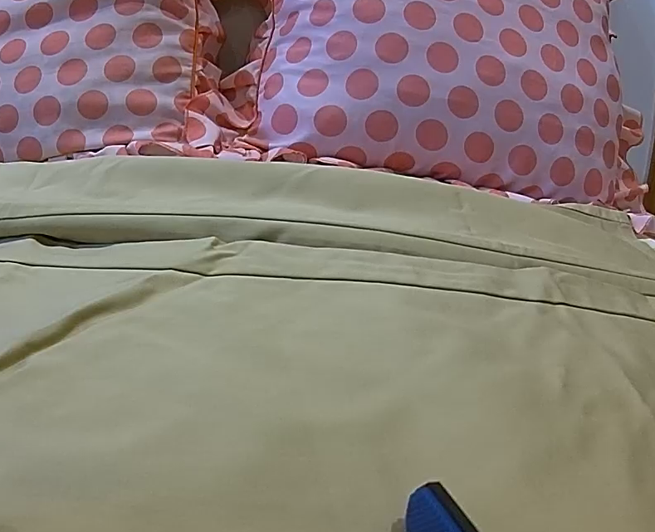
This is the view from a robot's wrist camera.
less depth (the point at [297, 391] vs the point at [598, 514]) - the point at [598, 514]
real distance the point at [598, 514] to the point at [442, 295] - 12.3 cm
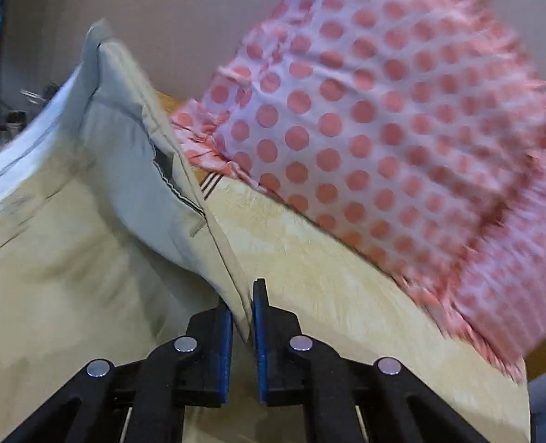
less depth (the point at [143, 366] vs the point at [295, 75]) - the point at [143, 366]
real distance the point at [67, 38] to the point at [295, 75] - 50.6 cm
